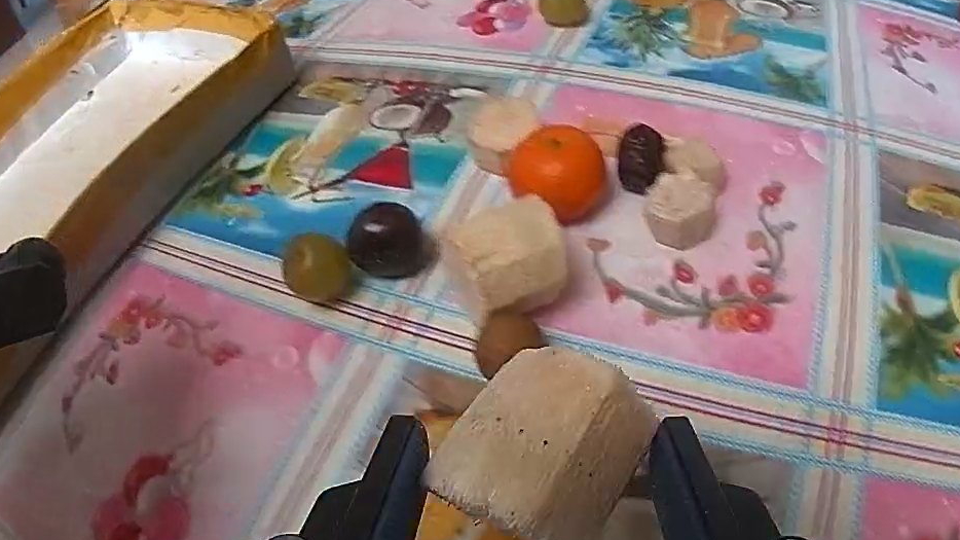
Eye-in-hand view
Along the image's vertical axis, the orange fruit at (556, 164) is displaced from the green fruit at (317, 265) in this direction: up.
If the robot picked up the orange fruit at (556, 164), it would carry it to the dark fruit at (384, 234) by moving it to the left in the frame.
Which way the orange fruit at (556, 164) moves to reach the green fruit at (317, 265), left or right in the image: left.
